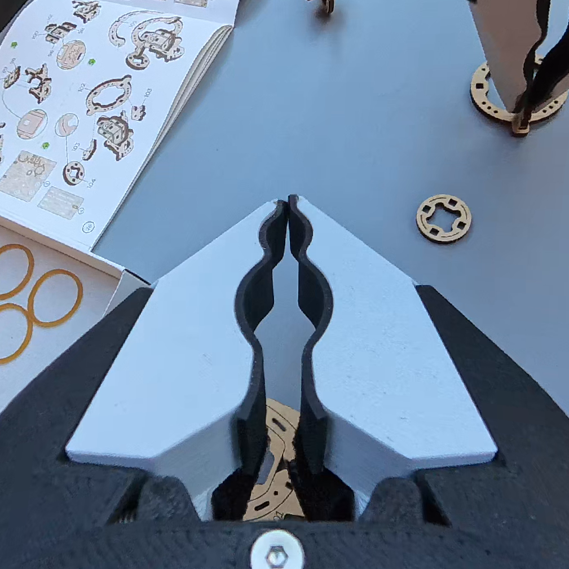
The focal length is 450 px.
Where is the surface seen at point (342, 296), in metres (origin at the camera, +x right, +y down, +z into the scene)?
(0.012, 0.001, 0.094)

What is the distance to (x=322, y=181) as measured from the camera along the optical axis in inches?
8.12

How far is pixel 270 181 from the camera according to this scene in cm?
21.2

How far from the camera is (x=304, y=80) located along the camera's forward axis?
0.747 feet

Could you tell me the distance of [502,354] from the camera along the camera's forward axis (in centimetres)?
8.1

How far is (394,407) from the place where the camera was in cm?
7.3

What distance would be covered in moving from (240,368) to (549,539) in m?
0.048

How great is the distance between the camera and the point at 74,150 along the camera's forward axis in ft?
0.792

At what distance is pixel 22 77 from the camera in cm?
26.5

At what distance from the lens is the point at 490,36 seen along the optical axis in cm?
14.8

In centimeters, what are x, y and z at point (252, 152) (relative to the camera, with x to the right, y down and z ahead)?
(-1.5, -6.8, 22.0)

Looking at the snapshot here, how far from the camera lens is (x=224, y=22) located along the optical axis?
25.1 cm

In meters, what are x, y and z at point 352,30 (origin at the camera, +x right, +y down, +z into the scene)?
(0.037, -0.139, 0.232)
